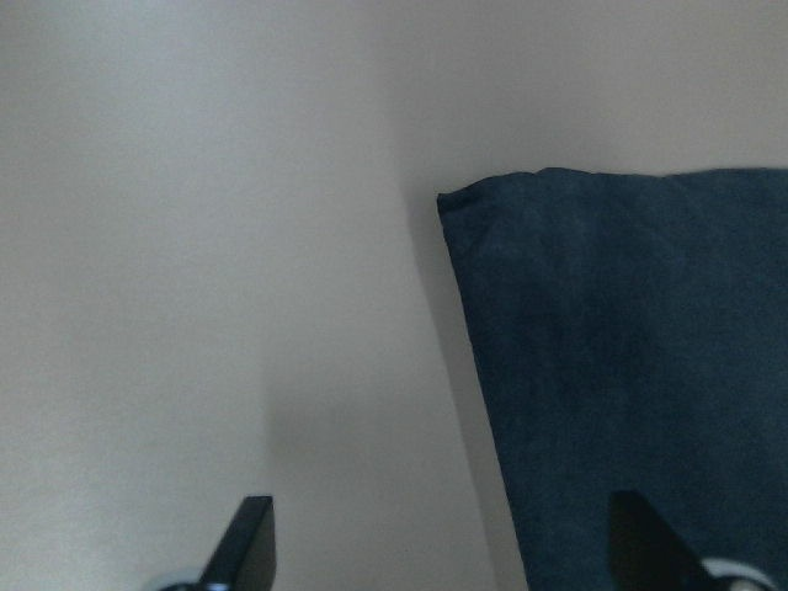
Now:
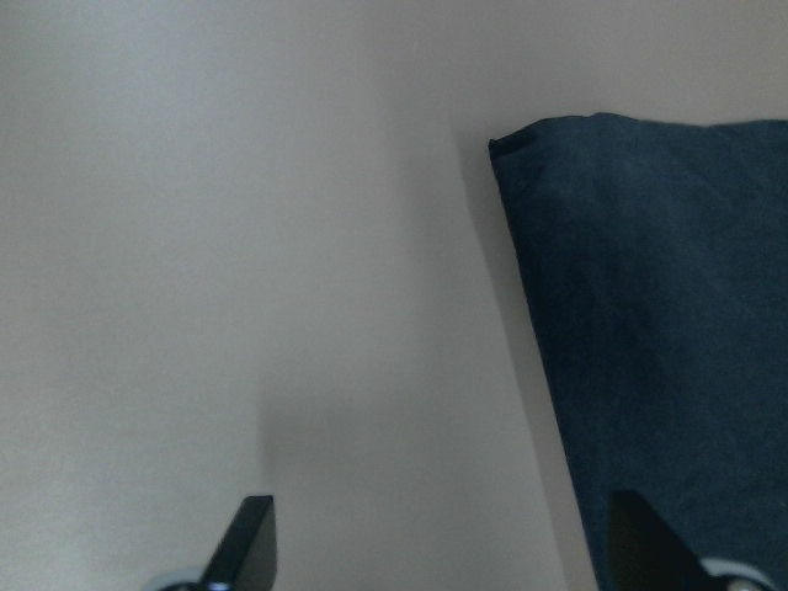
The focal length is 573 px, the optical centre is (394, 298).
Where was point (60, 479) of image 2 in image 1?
[85, 489]
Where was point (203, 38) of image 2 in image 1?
[224, 56]
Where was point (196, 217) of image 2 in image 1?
[217, 232]
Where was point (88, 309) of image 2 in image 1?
[111, 322]
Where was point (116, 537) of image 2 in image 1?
[139, 546]
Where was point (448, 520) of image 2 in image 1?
[463, 532]
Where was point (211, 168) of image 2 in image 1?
[231, 183]
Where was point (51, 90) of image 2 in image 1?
[75, 106]
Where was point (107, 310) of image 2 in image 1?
[131, 324]
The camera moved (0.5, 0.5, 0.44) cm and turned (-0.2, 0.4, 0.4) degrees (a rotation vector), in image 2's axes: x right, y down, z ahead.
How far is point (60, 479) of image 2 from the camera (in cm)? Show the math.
Match in image 1: (85, 489)
Lens distortion: small
With the camera's turn undone = (85, 489) rotated by (0.2, -0.4, -0.4) degrees = (82, 490)
Disparity in x = 82 - 60 = 22 px
Pixels from centre = 82 - 394 = -312 px
Depth = (focal length × move right - pixels from centre × move ahead) / disparity = (573 × 0.5 - (-312) × 0.44) / 22 = (286.5 - (-137.28)) / 22 = 423.78 / 22 = 19.3 cm
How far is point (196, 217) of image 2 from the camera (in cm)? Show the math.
Match in image 1: (217, 232)
Lens distortion: small
With the camera's turn undone = (217, 232) rotated by (0.2, -0.4, -0.4) degrees = (212, 231)
Disparity in x = 212 - 196 = 16 px
Pixels from centre = 212 - 394 = -182 px
Depth = (focal length × move right - pixels from centre × move ahead) / disparity = (573 × 0.5 - (-182) × 0.44) / 16 = (286.5 - (-80.08)) / 16 = 366.58 / 16 = 22.9 cm
